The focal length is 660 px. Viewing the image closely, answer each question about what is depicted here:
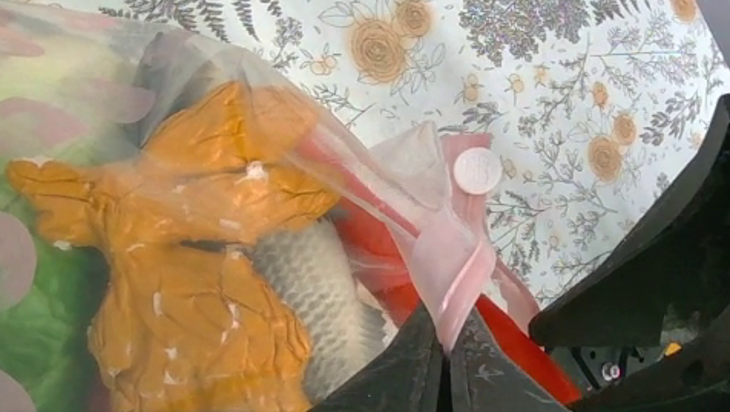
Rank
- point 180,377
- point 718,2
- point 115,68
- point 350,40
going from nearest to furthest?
point 180,377
point 115,68
point 350,40
point 718,2

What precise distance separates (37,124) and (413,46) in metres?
0.290

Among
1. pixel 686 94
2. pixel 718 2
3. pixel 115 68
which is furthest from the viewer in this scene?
pixel 718 2

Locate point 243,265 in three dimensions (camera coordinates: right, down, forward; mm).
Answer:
(-36, 18, 208)

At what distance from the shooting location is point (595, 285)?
0.770 feet

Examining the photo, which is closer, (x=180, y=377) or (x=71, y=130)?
(x=180, y=377)

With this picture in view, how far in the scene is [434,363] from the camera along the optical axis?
0.101 meters

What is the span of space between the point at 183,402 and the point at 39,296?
5.4 cm

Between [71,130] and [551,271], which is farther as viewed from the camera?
[551,271]

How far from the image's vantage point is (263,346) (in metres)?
0.205

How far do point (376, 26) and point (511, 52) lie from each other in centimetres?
11.8

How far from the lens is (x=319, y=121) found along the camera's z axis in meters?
0.214

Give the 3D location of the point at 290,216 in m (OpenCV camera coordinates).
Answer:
(-0.023, 0.004, 0.216)

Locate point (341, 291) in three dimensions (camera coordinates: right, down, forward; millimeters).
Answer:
(-7, 29, 224)

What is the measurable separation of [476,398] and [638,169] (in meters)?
0.526

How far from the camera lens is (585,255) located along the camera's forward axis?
50.9cm

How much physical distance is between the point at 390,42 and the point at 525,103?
0.122 metres

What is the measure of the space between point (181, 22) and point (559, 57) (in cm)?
29.6

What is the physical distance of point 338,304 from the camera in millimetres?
222

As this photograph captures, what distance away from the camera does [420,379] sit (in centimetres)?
9.5

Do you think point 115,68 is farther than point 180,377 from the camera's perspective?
Yes

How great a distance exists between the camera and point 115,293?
0.663 feet

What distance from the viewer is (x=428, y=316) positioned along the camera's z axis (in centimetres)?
12.8
